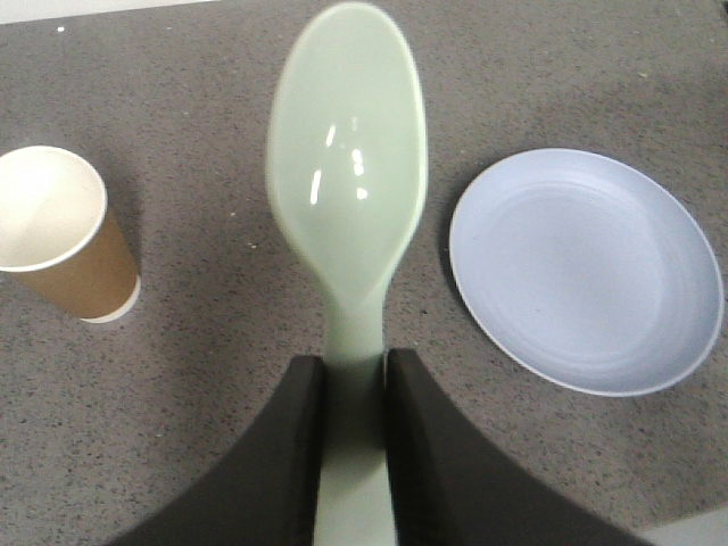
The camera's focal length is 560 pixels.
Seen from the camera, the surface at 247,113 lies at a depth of 0.557 metres.
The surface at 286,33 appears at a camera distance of 0.613 metres.
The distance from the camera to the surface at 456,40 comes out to 0.623 metres.
